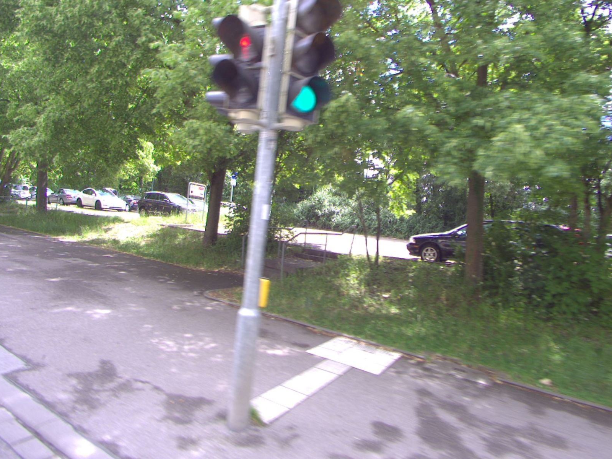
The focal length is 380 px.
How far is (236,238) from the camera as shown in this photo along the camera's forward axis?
11880mm

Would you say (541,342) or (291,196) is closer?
(541,342)

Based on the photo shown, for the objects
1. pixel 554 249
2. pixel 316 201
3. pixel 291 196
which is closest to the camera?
pixel 554 249

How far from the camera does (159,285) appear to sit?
23.3ft

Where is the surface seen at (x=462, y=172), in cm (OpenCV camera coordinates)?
(177, -62, 425)

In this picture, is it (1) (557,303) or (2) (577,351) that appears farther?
(1) (557,303)

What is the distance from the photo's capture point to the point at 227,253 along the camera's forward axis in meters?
11.3

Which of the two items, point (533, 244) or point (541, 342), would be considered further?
point (533, 244)

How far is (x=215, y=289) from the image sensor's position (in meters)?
7.40

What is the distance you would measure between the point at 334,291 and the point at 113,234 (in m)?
10.2

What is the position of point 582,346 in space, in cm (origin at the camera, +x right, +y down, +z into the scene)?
(389, 159, 522)

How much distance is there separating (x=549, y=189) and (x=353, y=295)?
13.1 feet

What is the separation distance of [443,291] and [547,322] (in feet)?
6.36

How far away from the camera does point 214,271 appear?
31.7 feet

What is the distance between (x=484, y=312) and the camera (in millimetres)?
6886

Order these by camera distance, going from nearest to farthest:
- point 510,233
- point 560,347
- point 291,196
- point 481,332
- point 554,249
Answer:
point 560,347, point 481,332, point 554,249, point 510,233, point 291,196

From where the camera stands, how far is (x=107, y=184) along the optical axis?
15.8 m

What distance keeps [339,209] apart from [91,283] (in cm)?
2583

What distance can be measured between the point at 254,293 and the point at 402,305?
2904mm

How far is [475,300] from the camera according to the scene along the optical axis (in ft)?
24.4

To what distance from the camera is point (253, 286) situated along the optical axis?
7937 mm

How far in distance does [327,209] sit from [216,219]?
1958 centimetres

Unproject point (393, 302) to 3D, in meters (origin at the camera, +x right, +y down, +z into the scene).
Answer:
(1.77, 1.42, 7.57)
